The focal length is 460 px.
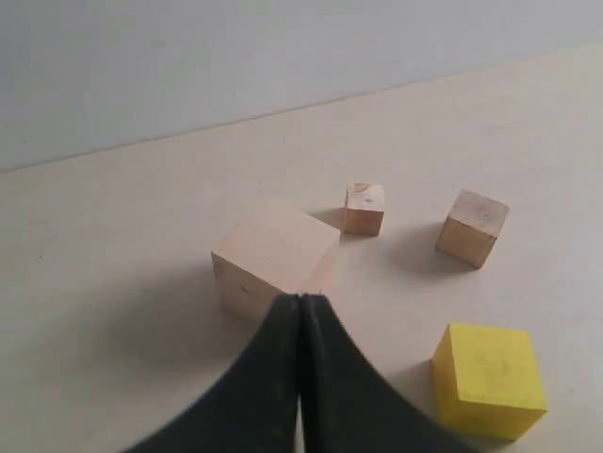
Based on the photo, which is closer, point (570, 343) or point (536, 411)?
point (536, 411)

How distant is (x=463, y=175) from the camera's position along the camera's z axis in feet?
1.860

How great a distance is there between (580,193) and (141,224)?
50.1cm

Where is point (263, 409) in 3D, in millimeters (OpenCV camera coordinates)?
(-5, 30, 68)

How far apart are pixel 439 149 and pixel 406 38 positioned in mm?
162

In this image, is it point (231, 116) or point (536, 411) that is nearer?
point (536, 411)

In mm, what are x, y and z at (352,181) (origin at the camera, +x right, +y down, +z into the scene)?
(64, -29, 554)

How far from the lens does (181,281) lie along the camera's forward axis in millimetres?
448

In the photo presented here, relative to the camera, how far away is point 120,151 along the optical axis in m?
0.579

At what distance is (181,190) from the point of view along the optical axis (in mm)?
535

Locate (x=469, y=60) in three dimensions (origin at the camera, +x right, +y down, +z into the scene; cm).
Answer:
(26.0, -22.1, 71.5)

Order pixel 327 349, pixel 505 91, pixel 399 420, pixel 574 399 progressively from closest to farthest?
pixel 399 420 < pixel 327 349 < pixel 574 399 < pixel 505 91

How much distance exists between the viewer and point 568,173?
573 mm

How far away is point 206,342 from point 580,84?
670mm

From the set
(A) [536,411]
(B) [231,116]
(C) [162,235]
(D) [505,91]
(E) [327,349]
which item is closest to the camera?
(E) [327,349]

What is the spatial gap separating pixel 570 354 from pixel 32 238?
0.523m

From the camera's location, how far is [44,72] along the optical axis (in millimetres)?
486

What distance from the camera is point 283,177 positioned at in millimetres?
554

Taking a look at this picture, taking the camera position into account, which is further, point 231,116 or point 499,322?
point 231,116

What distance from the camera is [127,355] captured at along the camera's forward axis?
39.5 cm

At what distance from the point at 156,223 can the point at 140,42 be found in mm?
194

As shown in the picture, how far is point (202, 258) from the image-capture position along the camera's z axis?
0.469 m

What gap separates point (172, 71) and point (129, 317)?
0.925 ft
